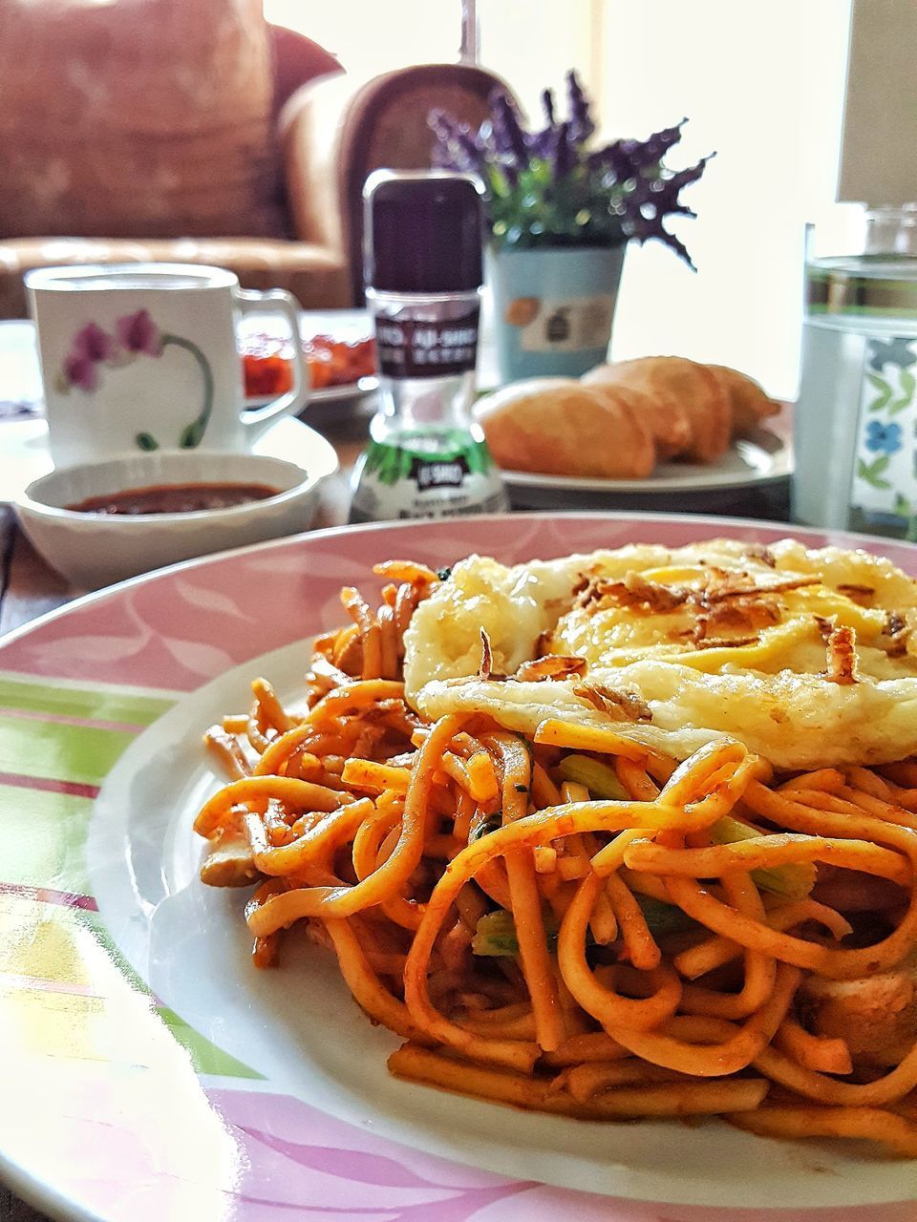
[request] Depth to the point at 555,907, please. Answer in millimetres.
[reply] About 424mm.
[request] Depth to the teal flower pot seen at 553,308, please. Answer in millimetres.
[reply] About 827mm.
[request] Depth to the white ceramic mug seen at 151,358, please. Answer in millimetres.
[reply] About 661mm.
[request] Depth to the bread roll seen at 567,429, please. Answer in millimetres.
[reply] About 694mm.
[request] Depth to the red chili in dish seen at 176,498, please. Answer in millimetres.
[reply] About 642mm.
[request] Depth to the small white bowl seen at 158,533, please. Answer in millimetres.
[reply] About 594mm.
